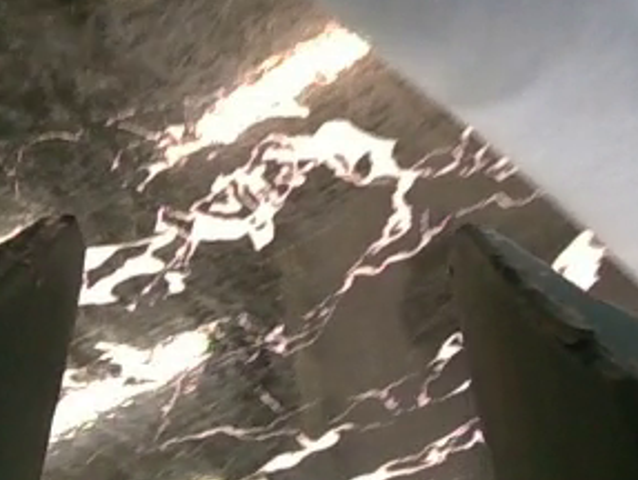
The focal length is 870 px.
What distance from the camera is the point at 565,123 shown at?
0.622 feet

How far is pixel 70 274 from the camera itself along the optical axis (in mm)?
147

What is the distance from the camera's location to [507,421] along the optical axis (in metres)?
0.125

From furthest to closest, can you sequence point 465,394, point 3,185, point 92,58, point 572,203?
point 465,394 → point 572,203 → point 3,185 → point 92,58

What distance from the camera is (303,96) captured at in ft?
0.583

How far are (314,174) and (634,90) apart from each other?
71mm

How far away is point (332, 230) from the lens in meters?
0.210

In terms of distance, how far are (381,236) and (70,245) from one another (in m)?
0.089

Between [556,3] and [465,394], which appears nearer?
[556,3]

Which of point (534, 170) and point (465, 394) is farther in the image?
point (465, 394)

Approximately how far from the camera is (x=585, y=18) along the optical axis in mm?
168

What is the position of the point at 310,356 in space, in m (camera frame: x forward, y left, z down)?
(0.248, 0.003, 0.032)

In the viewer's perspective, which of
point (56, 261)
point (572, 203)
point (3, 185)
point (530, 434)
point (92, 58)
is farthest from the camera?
point (572, 203)

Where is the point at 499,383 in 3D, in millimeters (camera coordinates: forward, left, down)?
(129, -26, 20)

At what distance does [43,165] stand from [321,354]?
101 millimetres

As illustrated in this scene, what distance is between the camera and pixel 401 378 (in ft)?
0.866

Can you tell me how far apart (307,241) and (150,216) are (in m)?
0.039

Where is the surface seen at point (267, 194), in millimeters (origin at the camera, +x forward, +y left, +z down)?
(198, 12, -11)

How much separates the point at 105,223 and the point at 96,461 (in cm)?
10.7

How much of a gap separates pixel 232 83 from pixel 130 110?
0.071ft

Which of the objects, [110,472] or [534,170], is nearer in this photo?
[534,170]

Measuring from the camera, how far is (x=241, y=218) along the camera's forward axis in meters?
0.203

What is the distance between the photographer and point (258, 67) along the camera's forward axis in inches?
6.71
